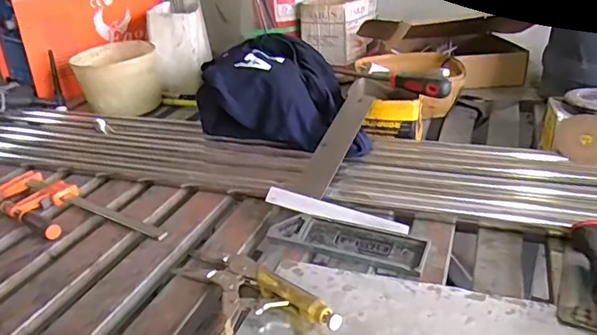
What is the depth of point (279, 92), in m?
0.76
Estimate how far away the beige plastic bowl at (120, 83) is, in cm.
103.5
